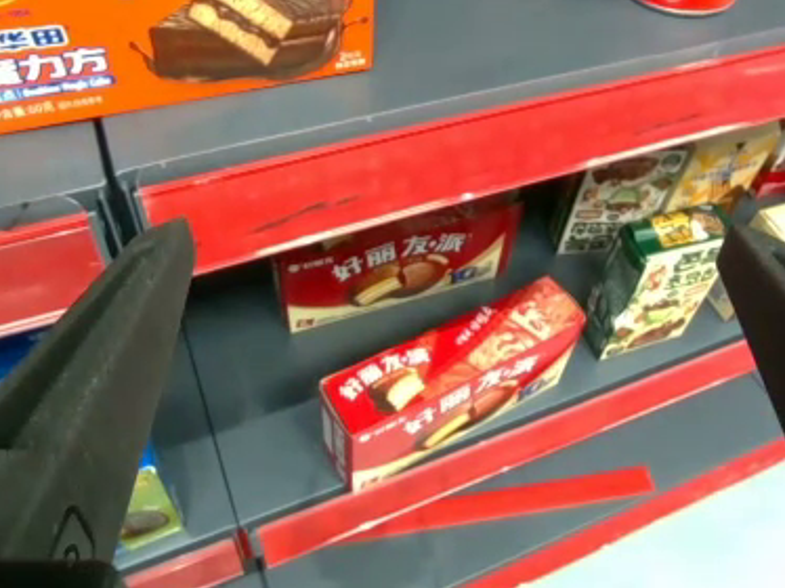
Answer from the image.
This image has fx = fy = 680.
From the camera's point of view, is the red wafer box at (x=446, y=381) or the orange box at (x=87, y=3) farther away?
the red wafer box
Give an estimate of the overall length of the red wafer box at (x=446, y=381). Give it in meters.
0.26 meters
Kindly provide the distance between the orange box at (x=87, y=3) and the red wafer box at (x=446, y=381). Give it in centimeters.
41 centimeters
